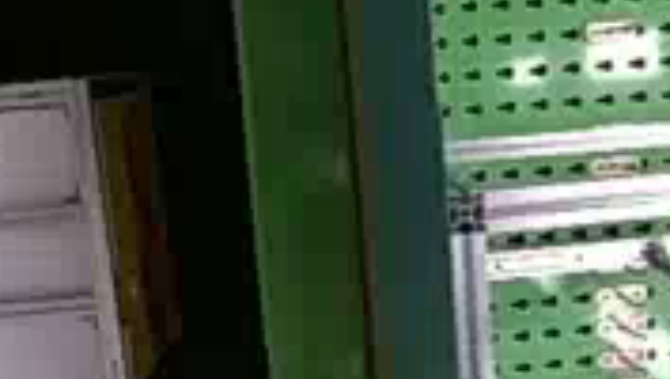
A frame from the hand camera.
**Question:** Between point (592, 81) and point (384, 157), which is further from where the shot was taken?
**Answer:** Point (592, 81)

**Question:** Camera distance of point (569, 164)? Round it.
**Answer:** 1.2 metres

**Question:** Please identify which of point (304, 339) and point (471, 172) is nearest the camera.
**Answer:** Point (304, 339)

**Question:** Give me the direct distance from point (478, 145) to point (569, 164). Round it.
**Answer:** 0.5 metres

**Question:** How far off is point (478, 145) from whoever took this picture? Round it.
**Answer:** 0.8 metres

